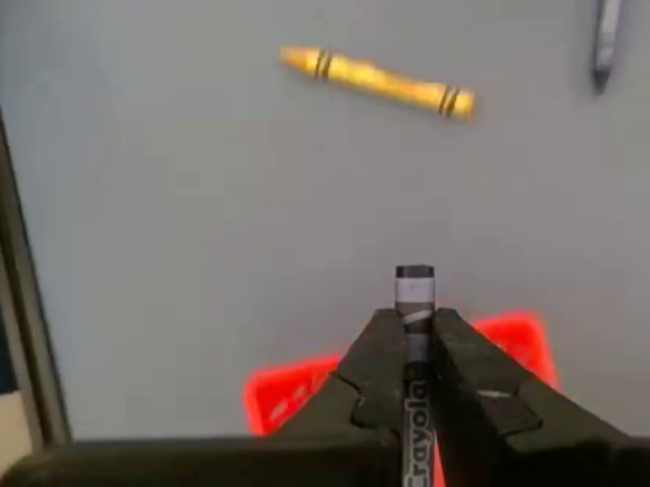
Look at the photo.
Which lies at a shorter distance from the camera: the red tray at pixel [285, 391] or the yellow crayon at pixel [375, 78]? the red tray
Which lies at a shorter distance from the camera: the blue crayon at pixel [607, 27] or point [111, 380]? the blue crayon at pixel [607, 27]
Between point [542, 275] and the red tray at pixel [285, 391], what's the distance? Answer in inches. about 5.0 in
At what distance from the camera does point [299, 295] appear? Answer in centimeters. about 24.7 cm
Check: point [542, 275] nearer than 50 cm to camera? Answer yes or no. yes
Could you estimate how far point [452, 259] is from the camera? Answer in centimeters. about 23.5 cm
